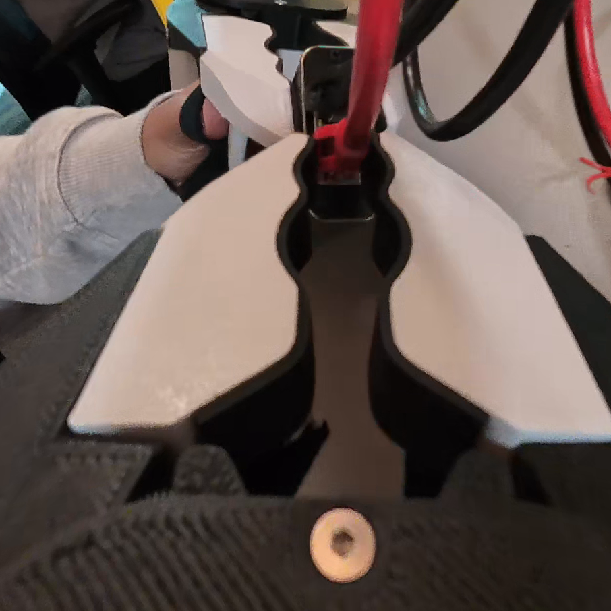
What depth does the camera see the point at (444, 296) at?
0.084 m.
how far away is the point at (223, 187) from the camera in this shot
0.105 m.
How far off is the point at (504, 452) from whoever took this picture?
0.068 m.
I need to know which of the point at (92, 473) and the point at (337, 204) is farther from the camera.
The point at (337, 204).
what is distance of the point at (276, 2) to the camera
0.215 m.
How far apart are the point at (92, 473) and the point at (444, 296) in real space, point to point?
0.051 m.
